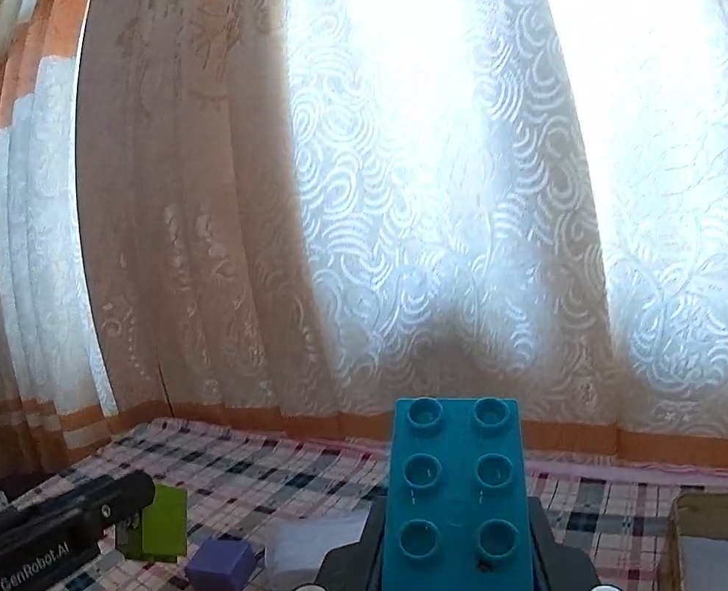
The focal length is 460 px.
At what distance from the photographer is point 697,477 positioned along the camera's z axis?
0.892 ft

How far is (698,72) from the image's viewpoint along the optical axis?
23.9cm

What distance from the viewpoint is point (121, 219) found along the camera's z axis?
579 mm

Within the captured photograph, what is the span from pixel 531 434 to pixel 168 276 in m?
0.471

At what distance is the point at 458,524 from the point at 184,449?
503mm

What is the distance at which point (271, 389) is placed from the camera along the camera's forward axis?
20.33 inches

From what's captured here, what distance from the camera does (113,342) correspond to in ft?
2.018

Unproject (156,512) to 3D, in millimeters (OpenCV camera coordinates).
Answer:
(-112, 102, 196)

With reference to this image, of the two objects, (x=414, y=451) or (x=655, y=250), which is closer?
(x=414, y=451)

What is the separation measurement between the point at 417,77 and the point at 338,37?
0.089 meters

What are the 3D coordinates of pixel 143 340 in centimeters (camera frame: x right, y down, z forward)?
(-32.8, 5.0, 61.2)

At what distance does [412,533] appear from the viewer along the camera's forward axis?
84 mm

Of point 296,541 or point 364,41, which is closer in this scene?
point 296,541

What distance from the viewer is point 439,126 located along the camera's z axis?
387 mm

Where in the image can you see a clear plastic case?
(299,545)

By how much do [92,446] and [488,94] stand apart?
2.683 feet

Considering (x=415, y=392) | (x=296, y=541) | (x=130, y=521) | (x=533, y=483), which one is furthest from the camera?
(x=415, y=392)

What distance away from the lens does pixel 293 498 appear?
14.37 inches

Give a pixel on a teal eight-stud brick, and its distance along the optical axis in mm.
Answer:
(456, 533), 82 mm

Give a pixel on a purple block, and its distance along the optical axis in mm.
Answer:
(219, 565), 247 mm
